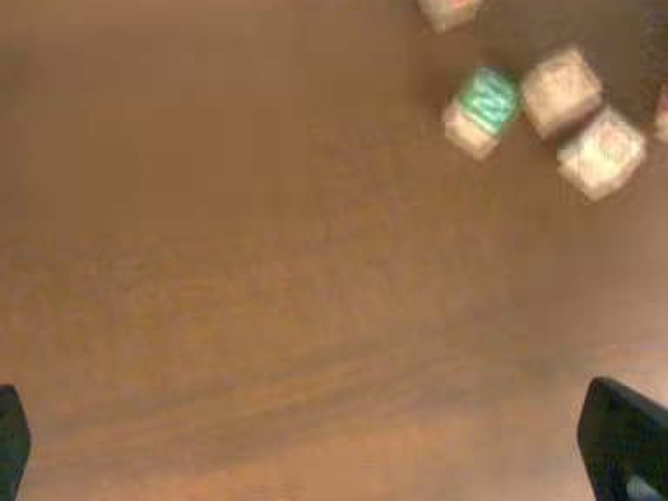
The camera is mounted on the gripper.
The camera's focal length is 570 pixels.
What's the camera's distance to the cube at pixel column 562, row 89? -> 336 millimetres from the camera.
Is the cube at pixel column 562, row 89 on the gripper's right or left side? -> Right!
